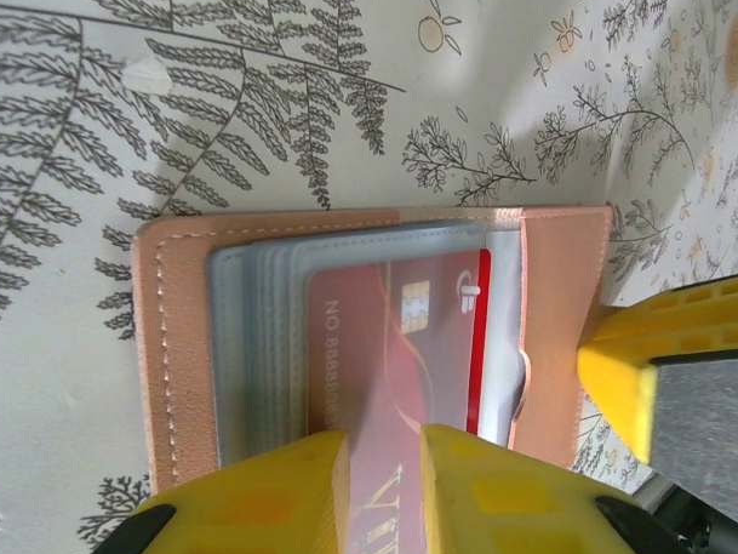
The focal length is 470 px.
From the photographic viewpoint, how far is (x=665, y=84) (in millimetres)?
210

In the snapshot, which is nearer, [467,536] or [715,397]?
[467,536]

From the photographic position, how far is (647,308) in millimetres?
176

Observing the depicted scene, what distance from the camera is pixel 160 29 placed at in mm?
75

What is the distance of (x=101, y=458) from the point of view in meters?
0.080

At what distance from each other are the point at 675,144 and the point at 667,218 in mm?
36

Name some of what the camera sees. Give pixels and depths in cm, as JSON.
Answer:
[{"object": "glossy red credit card", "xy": [407, 337], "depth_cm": 10.8}]

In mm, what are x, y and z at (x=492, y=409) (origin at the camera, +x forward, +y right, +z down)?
(145, 38, 41)

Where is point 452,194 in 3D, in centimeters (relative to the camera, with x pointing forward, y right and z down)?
(12.7, 2.3, -2.2)

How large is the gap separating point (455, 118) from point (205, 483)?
10.1cm

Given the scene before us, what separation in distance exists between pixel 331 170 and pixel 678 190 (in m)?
0.220

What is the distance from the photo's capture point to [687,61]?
0.221 meters

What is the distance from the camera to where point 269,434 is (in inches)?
3.54

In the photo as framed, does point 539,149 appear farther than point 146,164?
Yes

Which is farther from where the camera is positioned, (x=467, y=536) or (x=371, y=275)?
(x=371, y=275)

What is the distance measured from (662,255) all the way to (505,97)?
159 millimetres

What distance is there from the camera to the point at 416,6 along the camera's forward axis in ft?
0.357

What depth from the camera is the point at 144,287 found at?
0.257 ft
